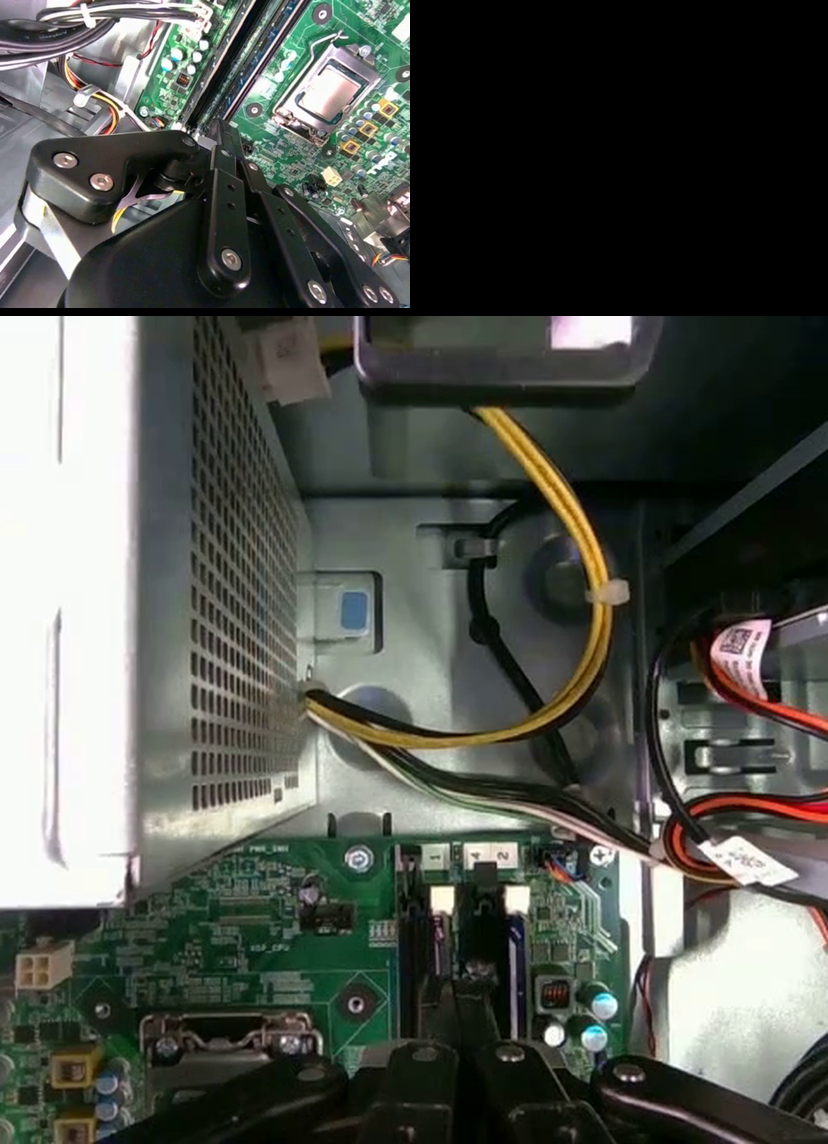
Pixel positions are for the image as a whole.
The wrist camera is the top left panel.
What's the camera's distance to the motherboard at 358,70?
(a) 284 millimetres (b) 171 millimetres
b
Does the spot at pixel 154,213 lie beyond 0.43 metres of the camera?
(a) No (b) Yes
a
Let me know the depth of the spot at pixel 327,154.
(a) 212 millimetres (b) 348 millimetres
a
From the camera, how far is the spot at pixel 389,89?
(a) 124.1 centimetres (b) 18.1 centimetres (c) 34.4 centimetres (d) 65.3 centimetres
b
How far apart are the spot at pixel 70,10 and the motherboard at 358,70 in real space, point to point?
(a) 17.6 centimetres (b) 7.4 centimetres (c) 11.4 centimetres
a
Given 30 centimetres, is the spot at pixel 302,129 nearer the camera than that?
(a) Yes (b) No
a
